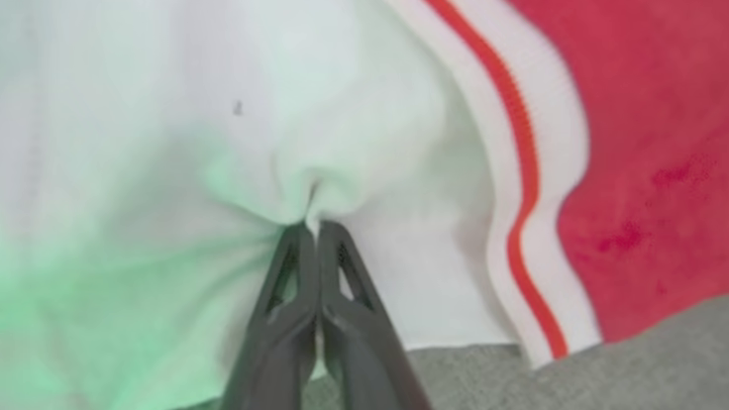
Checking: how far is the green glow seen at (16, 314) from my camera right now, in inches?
3.2
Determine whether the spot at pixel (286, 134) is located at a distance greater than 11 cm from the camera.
No
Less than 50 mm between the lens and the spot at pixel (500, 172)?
No
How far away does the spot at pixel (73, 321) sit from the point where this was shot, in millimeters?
85
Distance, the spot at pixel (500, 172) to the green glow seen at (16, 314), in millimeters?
93
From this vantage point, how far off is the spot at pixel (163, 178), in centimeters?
8.5
